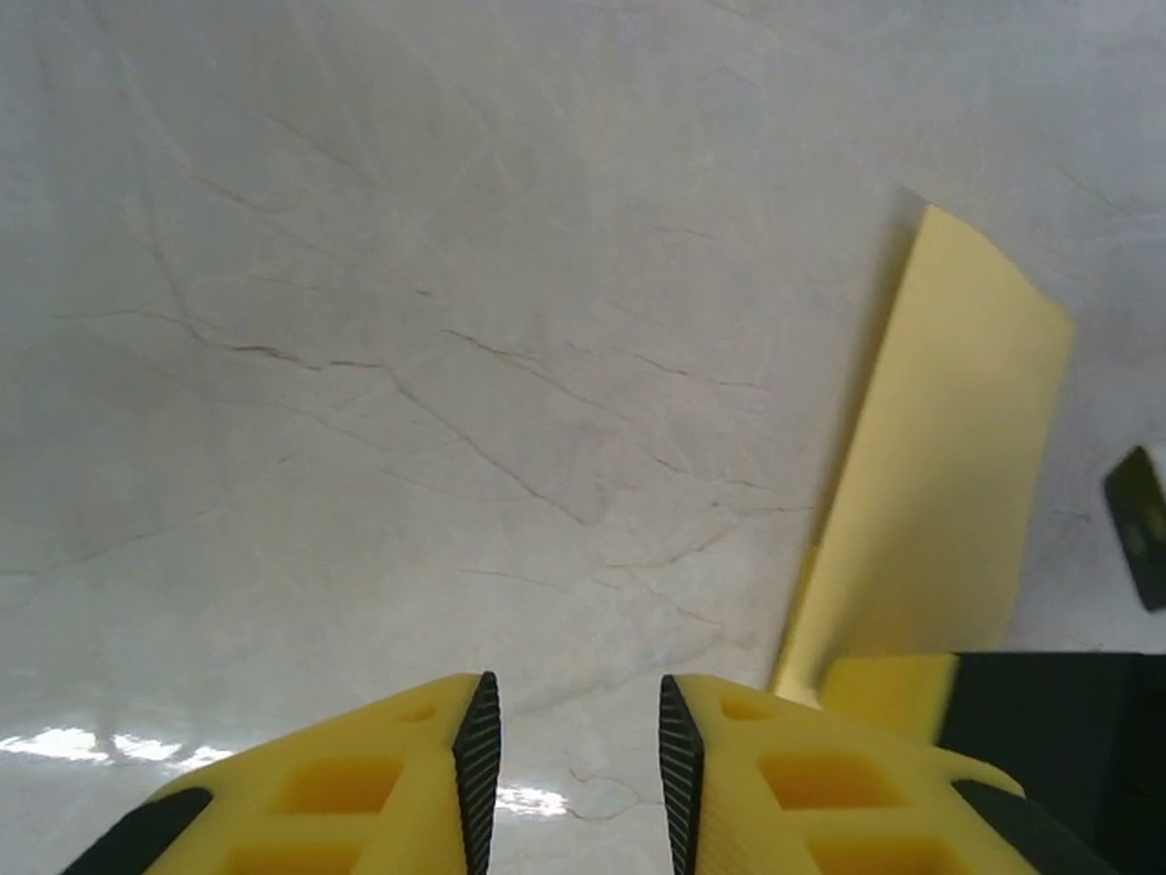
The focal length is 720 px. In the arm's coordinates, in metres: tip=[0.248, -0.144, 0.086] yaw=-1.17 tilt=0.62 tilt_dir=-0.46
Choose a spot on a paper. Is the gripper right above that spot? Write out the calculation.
Paper: pixel (939, 474)
Spot straight below the gripper: (421, 585)
Offset right in the picture ≈ 0.166 m
Offset up in the picture ≈ 0.014 m
Picture right, in the arm's axes = (cos(yaw), sin(yaw)) = (cos(-1.17), sin(-1.17)) = (0.390, -0.921)
Picture up, in the arm's axes = (-sin(yaw), cos(yaw)) = (0.921, 0.390)
Move = offset right * picture right + offset up * picture up = 0.166 * (0.390, -0.921) + 0.014 * (0.921, 0.390) = (0.078, -0.147) m
New position = tip + move = (0.248, -0.144) + (0.078, -0.147) = (0.326, -0.291) m
Distance to move = sqrt(0.078^2 + (-0.147)^2) = 0.166 m
Lined up (within 0.02 m)? 0.166 >= 0.02, so no
